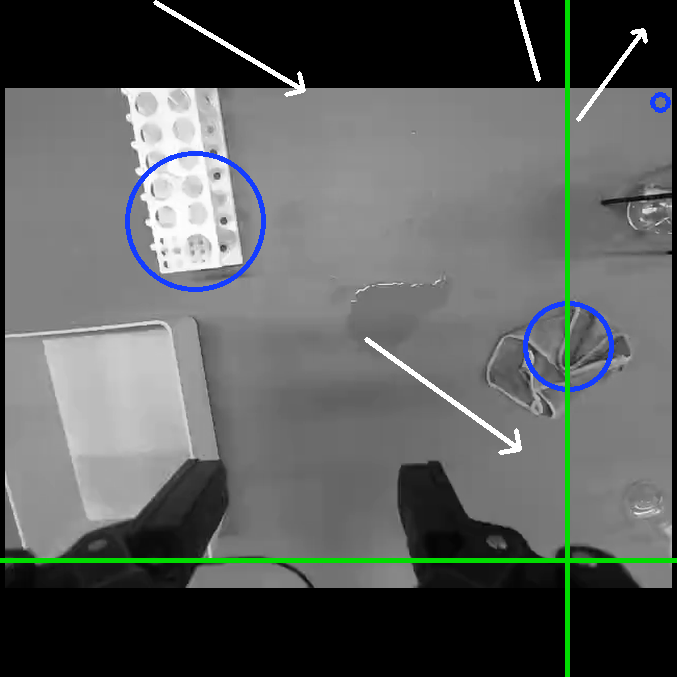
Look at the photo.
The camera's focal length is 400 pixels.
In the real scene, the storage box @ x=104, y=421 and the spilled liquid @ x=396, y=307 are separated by 0.452 m, point to point.
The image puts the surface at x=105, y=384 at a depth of 0.572 m.
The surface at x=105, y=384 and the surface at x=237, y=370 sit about 0.192 m from each other.
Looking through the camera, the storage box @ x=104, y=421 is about 0.584 m away.
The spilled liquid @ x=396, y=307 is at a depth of 0.543 m.
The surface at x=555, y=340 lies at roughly 0.538 m from the camera.
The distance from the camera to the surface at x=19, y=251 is 0.535 m.
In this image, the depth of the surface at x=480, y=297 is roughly 0.539 m.
